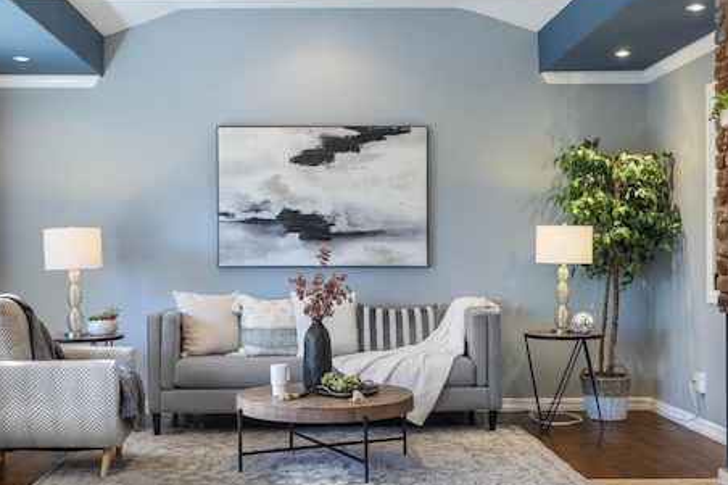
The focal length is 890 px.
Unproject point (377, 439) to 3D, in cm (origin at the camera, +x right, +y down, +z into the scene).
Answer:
(8, 119, 536)

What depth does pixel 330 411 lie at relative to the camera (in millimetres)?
4261

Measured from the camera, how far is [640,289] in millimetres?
6718

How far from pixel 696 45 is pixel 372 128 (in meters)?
2.22

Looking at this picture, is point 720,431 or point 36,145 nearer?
point 720,431

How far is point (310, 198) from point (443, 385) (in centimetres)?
177

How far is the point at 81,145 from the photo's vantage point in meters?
6.53

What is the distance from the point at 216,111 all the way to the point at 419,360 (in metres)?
2.43

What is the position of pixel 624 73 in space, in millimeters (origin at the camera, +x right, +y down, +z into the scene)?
(1921, -1249, 6720)

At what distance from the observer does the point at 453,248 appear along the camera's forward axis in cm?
665

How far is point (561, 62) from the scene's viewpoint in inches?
252

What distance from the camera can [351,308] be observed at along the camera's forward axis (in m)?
6.18

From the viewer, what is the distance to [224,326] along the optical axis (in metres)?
5.97

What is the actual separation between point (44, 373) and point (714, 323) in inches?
158

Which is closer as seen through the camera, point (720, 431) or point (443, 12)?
point (720, 431)

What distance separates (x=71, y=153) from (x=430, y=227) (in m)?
2.72

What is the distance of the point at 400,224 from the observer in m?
6.57

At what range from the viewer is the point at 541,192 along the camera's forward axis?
22.0 feet

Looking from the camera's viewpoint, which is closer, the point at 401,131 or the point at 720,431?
the point at 720,431

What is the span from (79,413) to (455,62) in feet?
12.6

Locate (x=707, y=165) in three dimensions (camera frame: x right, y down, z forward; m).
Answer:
(2.17, -0.49, 5.74)
